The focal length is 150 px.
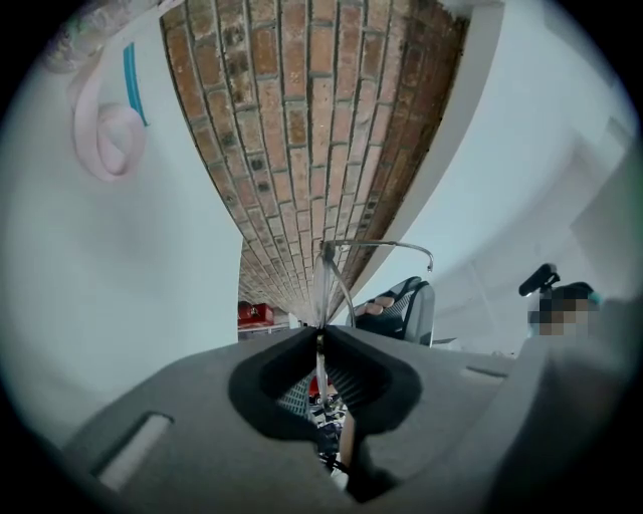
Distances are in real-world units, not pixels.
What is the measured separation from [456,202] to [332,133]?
50.9cm

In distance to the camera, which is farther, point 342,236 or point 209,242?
point 342,236

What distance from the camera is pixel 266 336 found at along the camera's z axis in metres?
0.08

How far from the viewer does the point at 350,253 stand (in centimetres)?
98.8

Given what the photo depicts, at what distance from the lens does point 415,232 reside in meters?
0.60

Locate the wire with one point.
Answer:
(324, 290)

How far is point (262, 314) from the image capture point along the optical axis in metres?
1.40

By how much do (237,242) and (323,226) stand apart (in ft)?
1.22

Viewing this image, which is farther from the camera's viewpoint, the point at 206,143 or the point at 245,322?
the point at 245,322

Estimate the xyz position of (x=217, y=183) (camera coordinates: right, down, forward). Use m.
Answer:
(-0.320, -0.223, 0.386)

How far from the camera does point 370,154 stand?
421 millimetres

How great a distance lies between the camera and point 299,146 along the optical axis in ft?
1.19

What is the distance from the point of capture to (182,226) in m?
0.27

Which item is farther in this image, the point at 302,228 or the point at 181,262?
the point at 302,228

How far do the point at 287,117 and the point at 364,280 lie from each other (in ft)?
3.68

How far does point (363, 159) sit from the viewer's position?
1.425 ft

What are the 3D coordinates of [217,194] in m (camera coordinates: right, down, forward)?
(-0.332, -0.197, 0.409)

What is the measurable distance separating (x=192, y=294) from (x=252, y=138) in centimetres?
41.5
